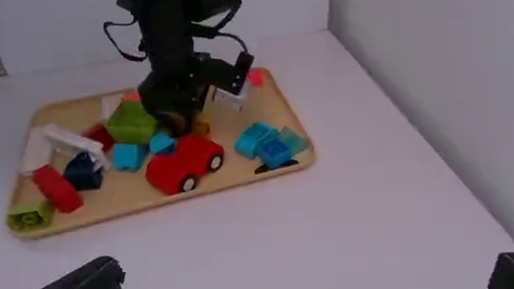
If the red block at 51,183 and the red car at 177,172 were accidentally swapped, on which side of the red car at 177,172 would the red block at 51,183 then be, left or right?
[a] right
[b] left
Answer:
[a]
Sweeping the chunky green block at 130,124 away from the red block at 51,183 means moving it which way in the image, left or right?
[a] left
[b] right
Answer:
[b]
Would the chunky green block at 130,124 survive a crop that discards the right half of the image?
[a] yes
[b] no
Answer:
[a]
